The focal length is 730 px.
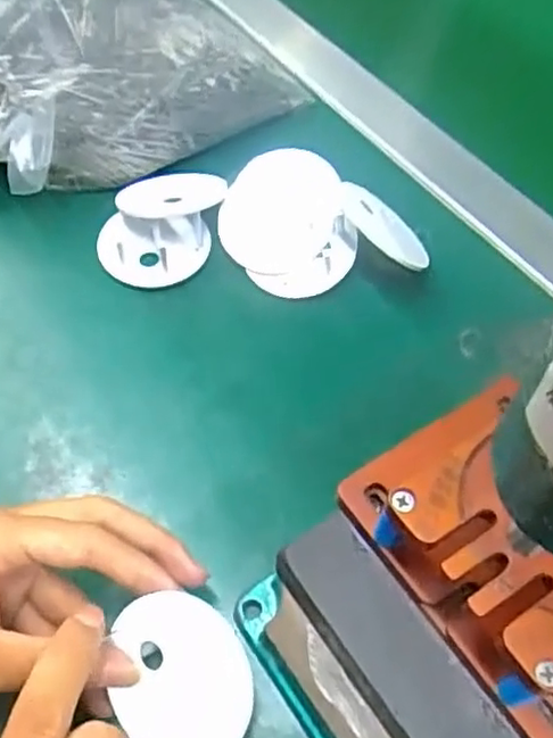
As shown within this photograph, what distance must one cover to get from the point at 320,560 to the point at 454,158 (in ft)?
0.964

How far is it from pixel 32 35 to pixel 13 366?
0.229 meters

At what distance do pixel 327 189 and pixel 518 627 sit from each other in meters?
0.253

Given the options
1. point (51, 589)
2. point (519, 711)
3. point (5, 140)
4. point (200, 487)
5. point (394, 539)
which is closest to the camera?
point (519, 711)

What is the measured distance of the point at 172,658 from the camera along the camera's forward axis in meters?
0.274

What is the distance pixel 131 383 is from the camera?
377 mm

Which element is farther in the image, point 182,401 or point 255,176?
point 255,176

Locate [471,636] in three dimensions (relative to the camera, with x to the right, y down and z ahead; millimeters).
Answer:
(63, 88, 245)

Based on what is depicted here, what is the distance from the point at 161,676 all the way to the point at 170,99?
305 millimetres

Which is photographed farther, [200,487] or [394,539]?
[200,487]

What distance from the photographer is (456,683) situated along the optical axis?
0.805 ft

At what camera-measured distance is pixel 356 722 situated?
0.885 feet

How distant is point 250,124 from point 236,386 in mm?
172

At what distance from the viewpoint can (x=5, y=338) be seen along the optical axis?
0.382 m

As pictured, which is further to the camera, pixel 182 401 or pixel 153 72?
pixel 153 72

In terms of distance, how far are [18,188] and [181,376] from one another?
135 millimetres

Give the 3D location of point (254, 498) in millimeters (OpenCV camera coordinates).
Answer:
(-11, 62, 349)

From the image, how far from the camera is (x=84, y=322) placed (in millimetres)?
390

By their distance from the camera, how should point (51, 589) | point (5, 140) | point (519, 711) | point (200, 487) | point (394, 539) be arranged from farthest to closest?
point (5, 140), point (200, 487), point (51, 589), point (394, 539), point (519, 711)

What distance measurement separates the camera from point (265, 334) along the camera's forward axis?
39.2 centimetres

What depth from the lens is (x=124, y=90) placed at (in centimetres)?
41.5

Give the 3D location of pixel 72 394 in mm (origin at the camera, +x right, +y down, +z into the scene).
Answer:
(-106, 13, 371)

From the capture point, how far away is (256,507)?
0.347 metres
